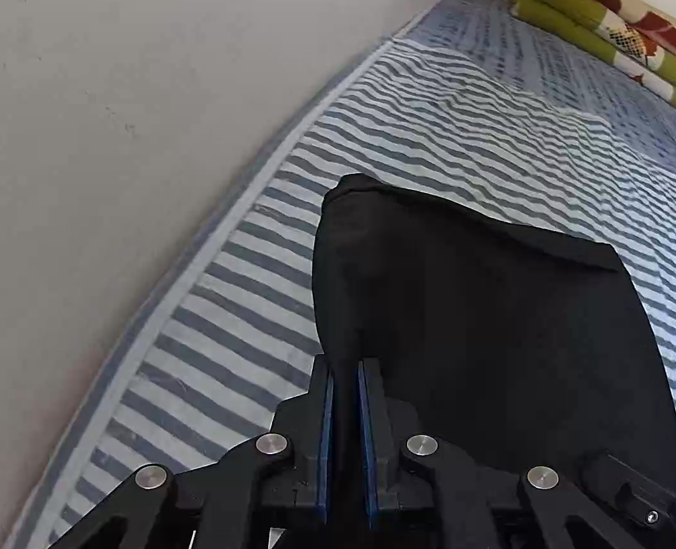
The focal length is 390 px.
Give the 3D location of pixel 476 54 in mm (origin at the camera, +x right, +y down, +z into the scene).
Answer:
(256, -406, 614)

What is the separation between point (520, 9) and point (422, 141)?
106.7 cm

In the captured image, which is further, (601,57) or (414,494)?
(601,57)

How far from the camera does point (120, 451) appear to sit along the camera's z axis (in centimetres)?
17.9

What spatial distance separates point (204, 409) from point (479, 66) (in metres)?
0.645

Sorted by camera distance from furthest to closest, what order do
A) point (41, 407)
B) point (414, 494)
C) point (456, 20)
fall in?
1. point (456, 20)
2. point (41, 407)
3. point (414, 494)

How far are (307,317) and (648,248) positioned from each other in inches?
15.71

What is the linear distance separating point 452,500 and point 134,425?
193 millimetres

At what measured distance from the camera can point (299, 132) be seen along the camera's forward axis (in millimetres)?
377

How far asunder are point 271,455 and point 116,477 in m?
0.162

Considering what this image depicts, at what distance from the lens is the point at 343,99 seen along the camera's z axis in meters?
0.428

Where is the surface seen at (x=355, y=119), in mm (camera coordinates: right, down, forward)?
(18, -168, 403)

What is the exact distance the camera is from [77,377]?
219mm

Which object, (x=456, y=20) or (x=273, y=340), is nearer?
(x=273, y=340)

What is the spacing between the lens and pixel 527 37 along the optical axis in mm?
824

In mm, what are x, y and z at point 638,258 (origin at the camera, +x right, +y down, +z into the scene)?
(331, -14, 340)

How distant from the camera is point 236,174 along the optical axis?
1.121ft

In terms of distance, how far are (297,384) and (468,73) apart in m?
0.539

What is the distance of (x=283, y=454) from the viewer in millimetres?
76

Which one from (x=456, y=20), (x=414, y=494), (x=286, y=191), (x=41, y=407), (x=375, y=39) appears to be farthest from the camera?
(x=456, y=20)

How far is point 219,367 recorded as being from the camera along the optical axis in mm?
222

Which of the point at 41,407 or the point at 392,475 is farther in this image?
the point at 41,407

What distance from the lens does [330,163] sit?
35.4cm
